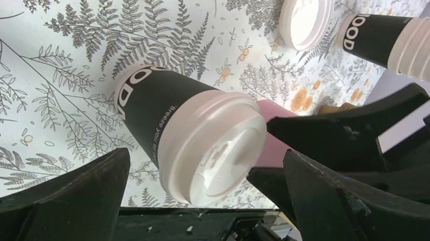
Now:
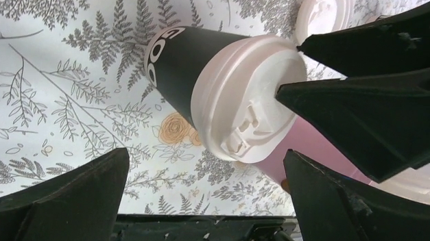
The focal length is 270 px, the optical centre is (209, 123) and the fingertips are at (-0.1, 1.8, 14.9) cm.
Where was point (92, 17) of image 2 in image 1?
[76, 1]
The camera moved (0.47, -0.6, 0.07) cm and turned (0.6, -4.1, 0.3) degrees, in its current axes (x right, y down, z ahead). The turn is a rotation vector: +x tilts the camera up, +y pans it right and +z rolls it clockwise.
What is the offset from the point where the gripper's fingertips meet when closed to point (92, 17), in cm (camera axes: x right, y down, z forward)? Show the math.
Match in image 1: (76, 1)
Lens distortion: small
Without the rotation = (76, 1) rotated by (-0.6, 4.1, -0.3) degrees = (99, 9)
Shift in y = 9 - 17 = -8 px, too small to triangulate
Estimated depth ~ 19.5 cm
Right of the camera ~ -8.5 cm
Down from the camera ~ -7.8 cm
From the fingertips = (right, down, depth) - fingertips = (-8.5, -7.8, 19.5) - (-0.1, 1.8, 14.9) = (-8.4, -9.6, 4.6) cm
Would the fingertips close on that exact spot? no
